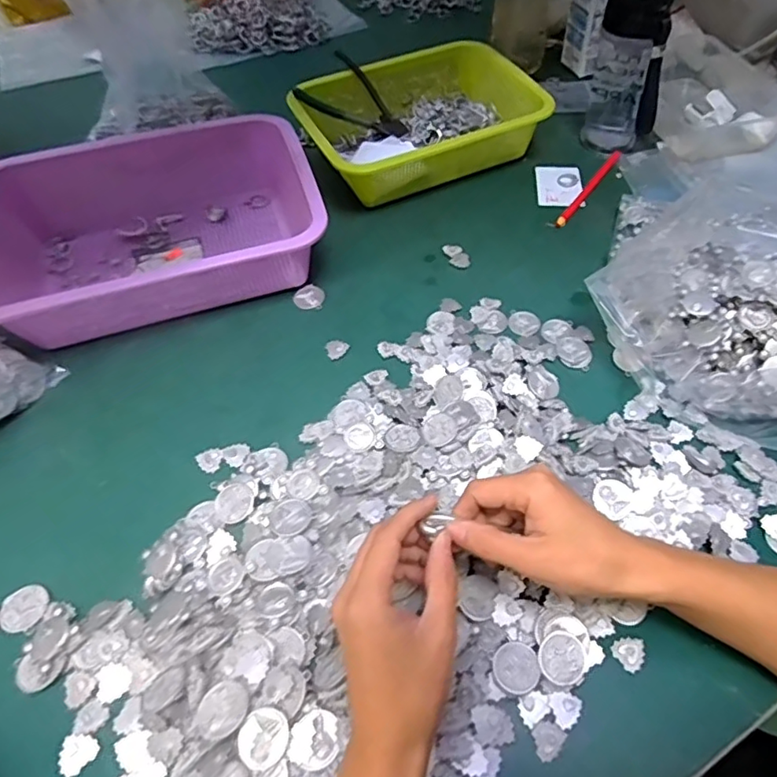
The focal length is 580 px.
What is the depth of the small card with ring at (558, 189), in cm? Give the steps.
Edges: (535, 187), (582, 187)
Actual size ≈ 5.5 cm
Size in the image = 582 − 535 = 47 px
Depth = focal length × actual size / size in the image = 580 × 5.5 / 47 = 67.9 cm
